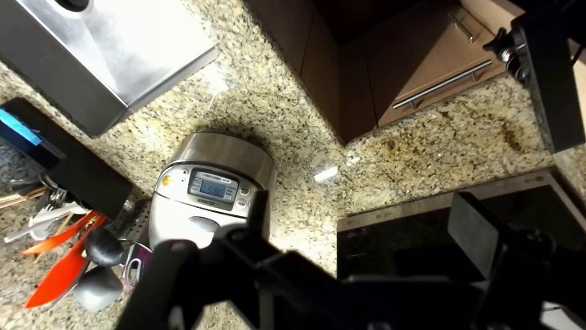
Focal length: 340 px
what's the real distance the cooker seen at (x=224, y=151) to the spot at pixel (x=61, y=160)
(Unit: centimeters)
37.4 centimeters
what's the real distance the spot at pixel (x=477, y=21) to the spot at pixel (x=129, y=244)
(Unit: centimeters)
101.6 centimeters
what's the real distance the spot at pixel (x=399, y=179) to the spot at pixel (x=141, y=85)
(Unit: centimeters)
66.7 centimeters
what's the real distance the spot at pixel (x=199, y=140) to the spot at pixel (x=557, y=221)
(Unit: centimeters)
67.7 centimeters
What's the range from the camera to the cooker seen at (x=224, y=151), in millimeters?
626 millimeters
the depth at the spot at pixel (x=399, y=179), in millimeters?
763 millimeters
